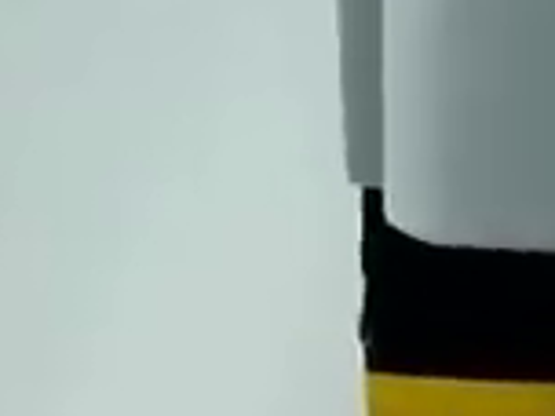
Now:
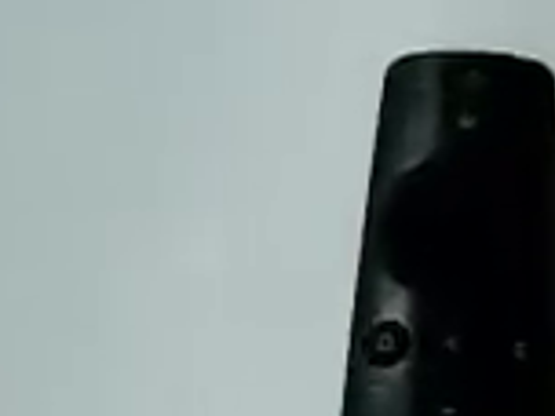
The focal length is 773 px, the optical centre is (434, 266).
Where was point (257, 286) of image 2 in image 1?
out of view
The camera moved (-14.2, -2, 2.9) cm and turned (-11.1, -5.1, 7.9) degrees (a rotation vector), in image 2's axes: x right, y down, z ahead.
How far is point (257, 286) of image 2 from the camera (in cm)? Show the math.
In image 1: out of view, so can't triangulate
Estimated depth ≈ 16.3 cm
